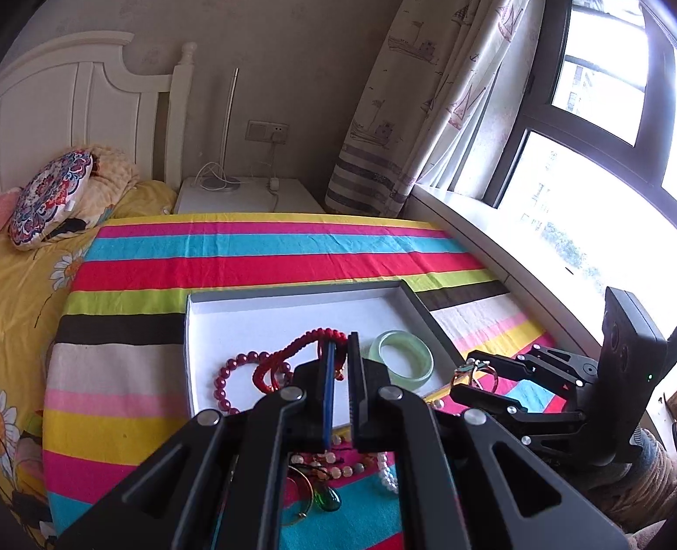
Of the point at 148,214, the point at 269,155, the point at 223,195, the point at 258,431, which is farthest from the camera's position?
the point at 269,155

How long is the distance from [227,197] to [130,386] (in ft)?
2.602

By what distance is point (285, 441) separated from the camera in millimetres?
63

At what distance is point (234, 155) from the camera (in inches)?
38.19

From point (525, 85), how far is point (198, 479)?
126.1 centimetres

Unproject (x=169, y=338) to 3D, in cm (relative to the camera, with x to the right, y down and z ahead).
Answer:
(-18.1, 6.7, 24.3)

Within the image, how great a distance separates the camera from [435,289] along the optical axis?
1.479ft

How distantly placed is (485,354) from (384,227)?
0.442 metres

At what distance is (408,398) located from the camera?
0.245 ft

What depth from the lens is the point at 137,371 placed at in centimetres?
19.8

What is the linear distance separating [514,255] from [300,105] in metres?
0.956

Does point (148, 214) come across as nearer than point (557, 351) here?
No

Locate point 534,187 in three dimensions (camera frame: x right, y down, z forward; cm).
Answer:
(77.2, -34.5, 81.4)

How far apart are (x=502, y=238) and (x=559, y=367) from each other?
533 millimetres

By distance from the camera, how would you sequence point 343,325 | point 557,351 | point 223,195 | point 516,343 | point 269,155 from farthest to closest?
point 269,155 → point 223,195 → point 516,343 → point 343,325 → point 557,351

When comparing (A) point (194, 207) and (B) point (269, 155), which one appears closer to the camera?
(A) point (194, 207)

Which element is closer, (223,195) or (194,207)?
(194,207)

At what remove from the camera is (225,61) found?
69.8 centimetres

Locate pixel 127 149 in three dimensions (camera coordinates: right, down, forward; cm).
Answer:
(-80.8, -47.7, 70.7)

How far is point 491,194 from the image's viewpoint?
3.098 ft

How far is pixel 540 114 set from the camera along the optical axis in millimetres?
665

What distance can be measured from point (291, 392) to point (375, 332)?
26.0 centimetres

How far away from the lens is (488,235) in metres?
0.585
